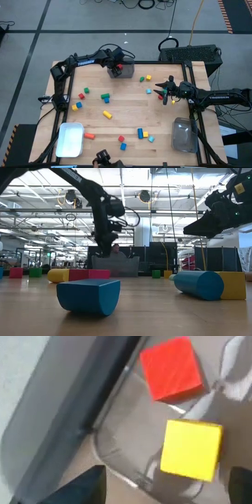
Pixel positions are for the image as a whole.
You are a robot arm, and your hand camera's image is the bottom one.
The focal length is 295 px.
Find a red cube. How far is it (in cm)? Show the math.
Position in the image: (171, 369)
Edge pixels: (146, 381), (199, 362)
Apparent span = √((199 − 146)² + (381 − 362)²) = 56 px
Physical span ≈ 3.1 cm
Depth = focal length × physical span ÷ apparent span = 295 × 3.1 ÷ 56 = 16.3 cm
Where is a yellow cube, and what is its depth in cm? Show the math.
Position in the image: (191, 450)
Edge pixels: (186, 477), (196, 420)
Apparent span = √((196 − 186)² + (477 − 420)²) = 58 px
Physical span ≈ 3.2 cm
Depth = focal length × physical span ÷ apparent span = 295 × 3.2 ÷ 58 = 16.3 cm
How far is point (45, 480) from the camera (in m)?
0.21
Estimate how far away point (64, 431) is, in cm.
19.8
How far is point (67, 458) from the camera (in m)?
0.21
